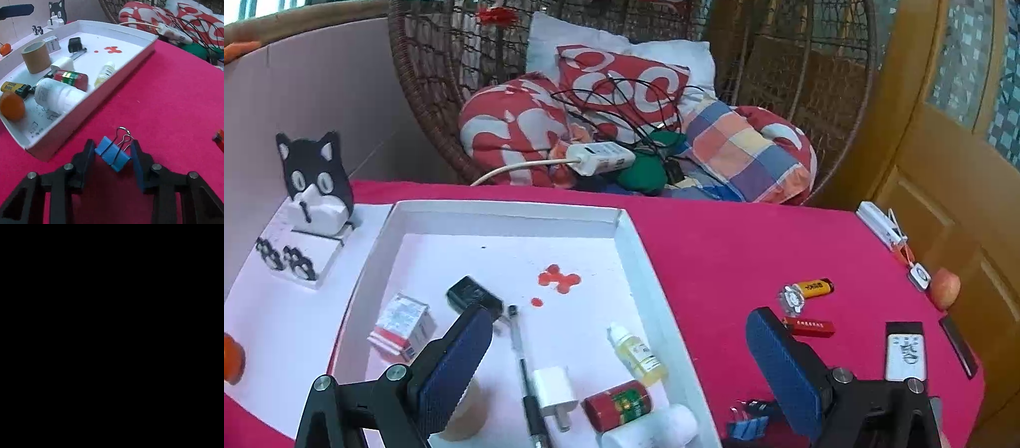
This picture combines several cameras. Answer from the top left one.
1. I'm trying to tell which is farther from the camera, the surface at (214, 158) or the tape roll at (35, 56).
The tape roll at (35, 56), it's more distant.
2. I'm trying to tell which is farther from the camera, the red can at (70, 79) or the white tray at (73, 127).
The red can, it's more distant.
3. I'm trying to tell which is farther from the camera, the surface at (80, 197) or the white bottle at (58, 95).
The white bottle at (58, 95), it's more distant.
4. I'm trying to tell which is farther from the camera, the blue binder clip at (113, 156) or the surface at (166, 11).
The surface at (166, 11), it's more distant.
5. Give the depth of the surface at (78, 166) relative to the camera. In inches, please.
Looks like 3.2 in.
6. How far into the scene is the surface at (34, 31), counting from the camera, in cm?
The surface at (34, 31) sits about 31.3 cm away.
